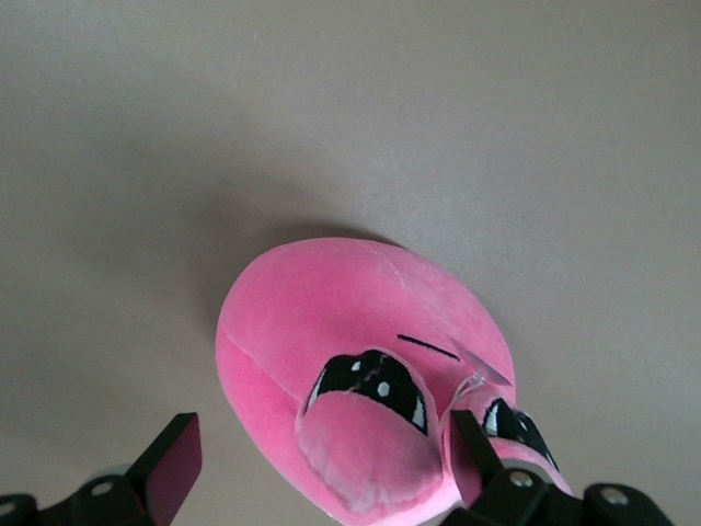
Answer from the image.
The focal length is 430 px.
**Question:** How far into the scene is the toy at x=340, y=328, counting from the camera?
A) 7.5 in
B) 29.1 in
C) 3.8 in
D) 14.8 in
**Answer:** A) 7.5 in

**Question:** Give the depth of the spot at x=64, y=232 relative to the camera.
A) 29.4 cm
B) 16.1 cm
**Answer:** A) 29.4 cm

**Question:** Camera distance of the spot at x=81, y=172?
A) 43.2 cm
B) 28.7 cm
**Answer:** B) 28.7 cm

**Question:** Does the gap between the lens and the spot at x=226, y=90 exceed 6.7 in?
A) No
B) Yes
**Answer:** B) Yes

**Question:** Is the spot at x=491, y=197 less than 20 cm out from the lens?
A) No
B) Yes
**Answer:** A) No

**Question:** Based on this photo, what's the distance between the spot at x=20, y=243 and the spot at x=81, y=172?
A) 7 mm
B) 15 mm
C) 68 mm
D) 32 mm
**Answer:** C) 68 mm

